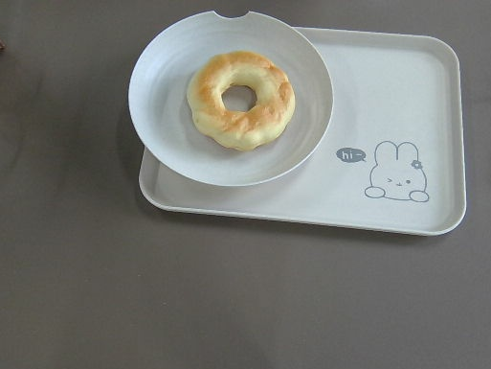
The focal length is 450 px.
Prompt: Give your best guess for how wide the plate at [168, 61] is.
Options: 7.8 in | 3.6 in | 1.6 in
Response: 7.8 in

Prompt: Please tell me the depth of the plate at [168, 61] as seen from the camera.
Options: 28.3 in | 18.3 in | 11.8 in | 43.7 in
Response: 18.3 in

